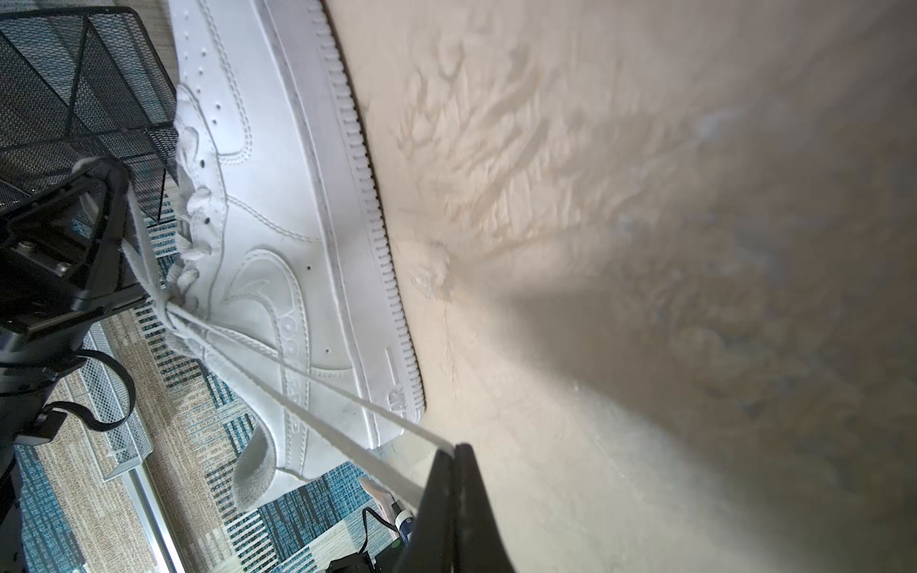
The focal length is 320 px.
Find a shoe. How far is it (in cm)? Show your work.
Pixel: (278, 303)
Edge pixels: (174, 263), (380, 214)
Span in pixels = √((380 - 174)² + (263 - 214)²) = 212 px
Actual span ≈ 10.7 cm
Distance = focal length · actual span / span in pixels = 320 · 10.7 / 212 = 16.2 cm
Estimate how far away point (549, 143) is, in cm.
7.2
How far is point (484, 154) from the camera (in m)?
0.091
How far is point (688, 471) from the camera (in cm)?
7.0
